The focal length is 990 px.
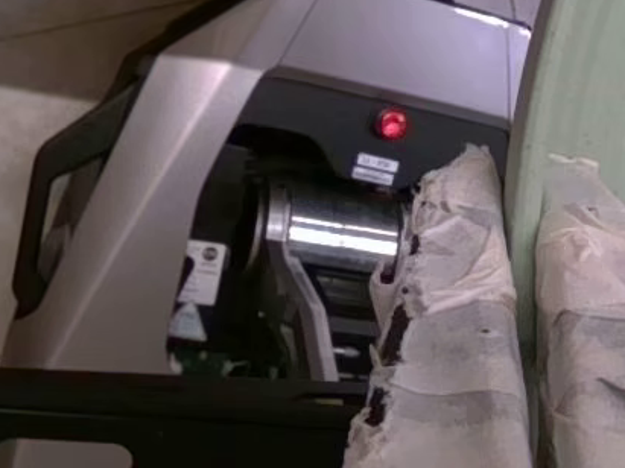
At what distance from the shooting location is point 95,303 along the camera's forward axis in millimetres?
845

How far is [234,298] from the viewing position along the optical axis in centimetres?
96.2

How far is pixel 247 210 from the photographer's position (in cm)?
94.2

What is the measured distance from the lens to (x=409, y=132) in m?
0.903

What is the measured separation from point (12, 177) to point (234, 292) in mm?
282

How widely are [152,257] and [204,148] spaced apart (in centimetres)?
10.1

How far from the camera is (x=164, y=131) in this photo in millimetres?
835

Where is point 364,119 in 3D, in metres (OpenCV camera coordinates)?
(0.049, -0.103, 0.892)

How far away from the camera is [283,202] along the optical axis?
3.061 ft

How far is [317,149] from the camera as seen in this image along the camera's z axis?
0.902m

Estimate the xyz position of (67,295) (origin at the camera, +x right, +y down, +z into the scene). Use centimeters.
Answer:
(-19.9, 5.2, 84.9)

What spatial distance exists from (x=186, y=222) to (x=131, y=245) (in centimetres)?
4.9

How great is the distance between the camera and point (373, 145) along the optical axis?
0.902 meters

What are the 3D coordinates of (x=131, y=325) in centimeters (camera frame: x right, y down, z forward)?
(-15.0, 7.8, 86.2)

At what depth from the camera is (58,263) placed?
87.8cm
